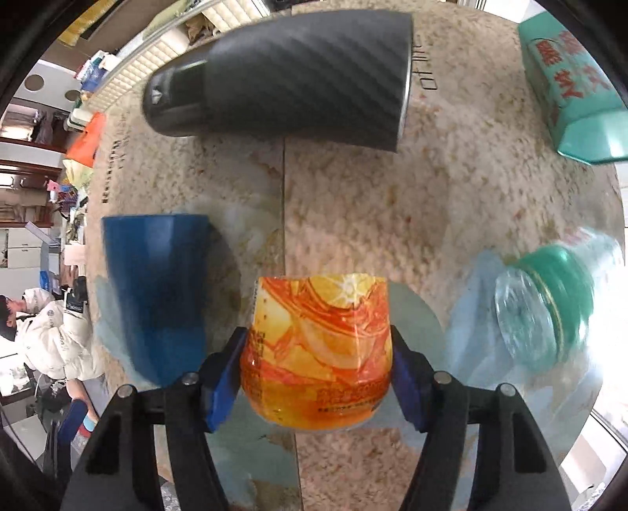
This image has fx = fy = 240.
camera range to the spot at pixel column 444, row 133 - 0.126 m
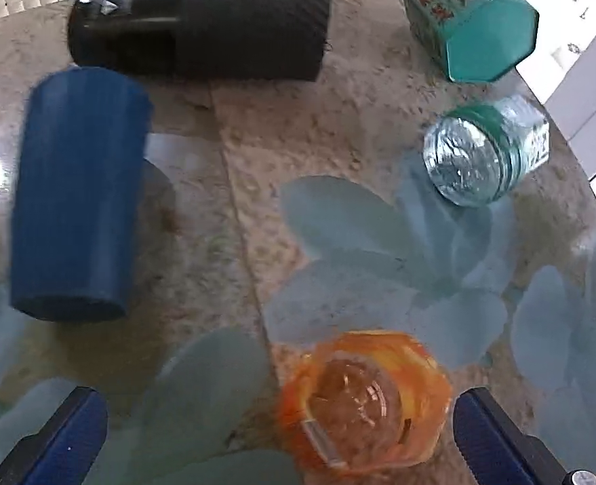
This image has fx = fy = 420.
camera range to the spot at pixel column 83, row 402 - 0.094 m
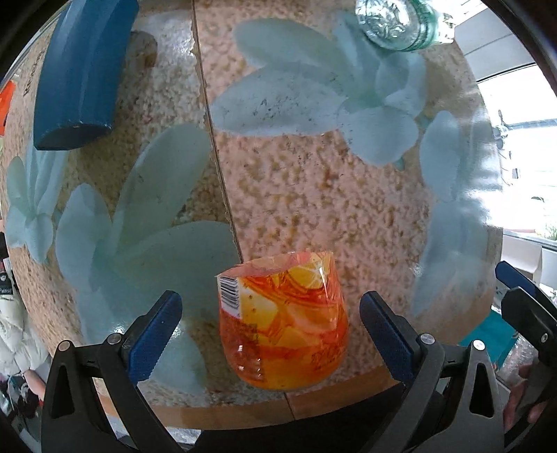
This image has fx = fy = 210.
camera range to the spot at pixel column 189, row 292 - 0.130 m
